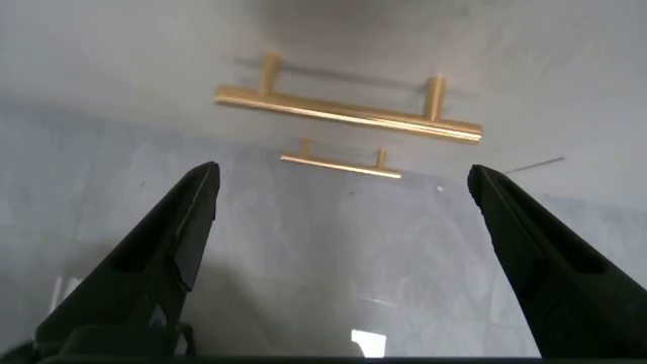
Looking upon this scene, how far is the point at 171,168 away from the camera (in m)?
0.60

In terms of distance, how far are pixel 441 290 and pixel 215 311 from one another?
0.39 metres

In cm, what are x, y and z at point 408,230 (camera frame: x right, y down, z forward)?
(14.8, 8.5, 57.2)

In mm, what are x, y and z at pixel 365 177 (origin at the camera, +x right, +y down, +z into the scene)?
(75, -6, 589)

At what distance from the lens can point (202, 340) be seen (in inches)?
23.09

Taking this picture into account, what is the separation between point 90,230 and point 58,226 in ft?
0.21

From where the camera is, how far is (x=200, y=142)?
23.71 inches

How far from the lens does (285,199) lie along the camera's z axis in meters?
0.59

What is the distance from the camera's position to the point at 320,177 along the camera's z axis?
0.59m

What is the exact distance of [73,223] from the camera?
600 mm

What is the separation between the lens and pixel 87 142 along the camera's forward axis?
0.61 metres

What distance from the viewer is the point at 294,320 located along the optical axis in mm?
571

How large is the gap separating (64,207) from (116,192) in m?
0.10

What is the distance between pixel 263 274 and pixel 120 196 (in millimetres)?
296

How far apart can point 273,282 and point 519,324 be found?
0.41 metres

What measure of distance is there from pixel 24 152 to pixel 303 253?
55.5cm

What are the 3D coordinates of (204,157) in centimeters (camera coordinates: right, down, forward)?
(-21.3, -4.2, 60.1)

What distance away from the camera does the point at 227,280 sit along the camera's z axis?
57.6cm
